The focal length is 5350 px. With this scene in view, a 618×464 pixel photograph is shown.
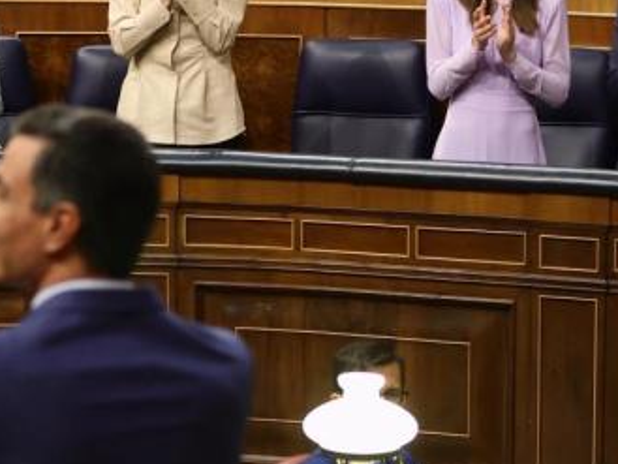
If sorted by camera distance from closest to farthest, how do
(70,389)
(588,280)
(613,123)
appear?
(70,389) < (588,280) < (613,123)

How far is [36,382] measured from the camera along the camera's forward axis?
15.3 ft

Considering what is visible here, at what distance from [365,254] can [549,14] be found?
40.7 inches

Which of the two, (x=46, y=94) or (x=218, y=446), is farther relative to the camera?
(x=46, y=94)

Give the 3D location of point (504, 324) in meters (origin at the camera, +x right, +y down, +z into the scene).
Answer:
(0.41, 0.19, 11.10)

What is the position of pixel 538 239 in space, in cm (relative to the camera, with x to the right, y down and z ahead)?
(47, 2, 1101)

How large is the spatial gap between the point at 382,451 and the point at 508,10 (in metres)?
4.45

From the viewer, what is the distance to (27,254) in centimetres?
478

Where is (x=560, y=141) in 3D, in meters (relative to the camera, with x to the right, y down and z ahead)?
(0.61, -0.22, 13.00)

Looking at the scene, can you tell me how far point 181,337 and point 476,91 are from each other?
7288 millimetres

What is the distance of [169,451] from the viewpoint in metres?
4.75

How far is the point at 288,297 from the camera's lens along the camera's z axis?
11452 mm

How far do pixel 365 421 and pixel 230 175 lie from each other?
396 cm

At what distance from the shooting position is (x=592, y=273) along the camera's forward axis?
35.9 ft

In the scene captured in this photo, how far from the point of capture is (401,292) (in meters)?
11.3

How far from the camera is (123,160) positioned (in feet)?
15.7

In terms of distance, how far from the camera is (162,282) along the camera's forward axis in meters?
11.6

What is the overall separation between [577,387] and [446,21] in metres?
1.45

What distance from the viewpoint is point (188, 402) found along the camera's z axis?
477 centimetres

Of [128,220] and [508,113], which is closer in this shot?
[128,220]

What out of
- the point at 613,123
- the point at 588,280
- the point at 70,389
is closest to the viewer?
the point at 70,389

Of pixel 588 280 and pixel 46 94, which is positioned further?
pixel 46 94

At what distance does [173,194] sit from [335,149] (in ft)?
6.19
